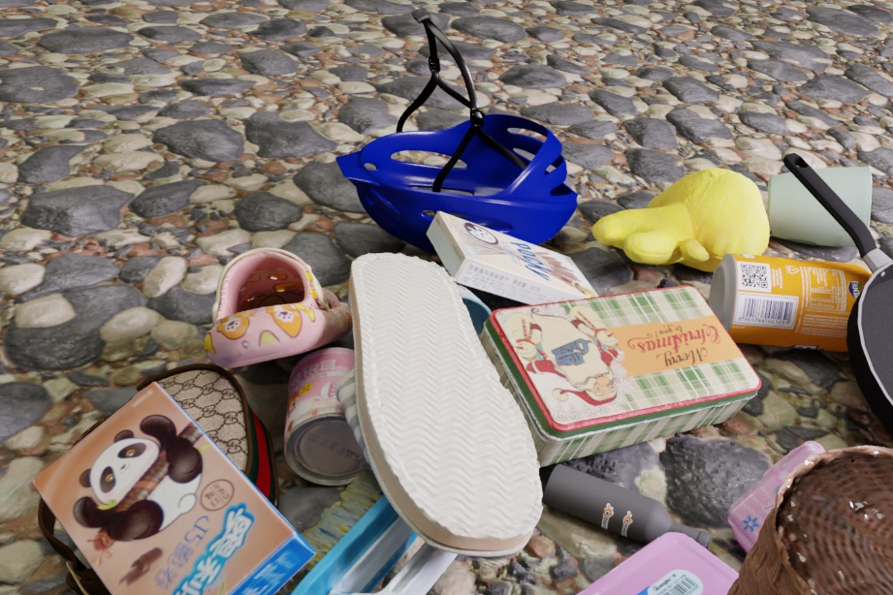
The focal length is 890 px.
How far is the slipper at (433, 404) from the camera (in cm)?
58.4
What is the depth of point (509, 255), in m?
0.771
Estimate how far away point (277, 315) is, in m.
0.607
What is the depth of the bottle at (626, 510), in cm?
59.7
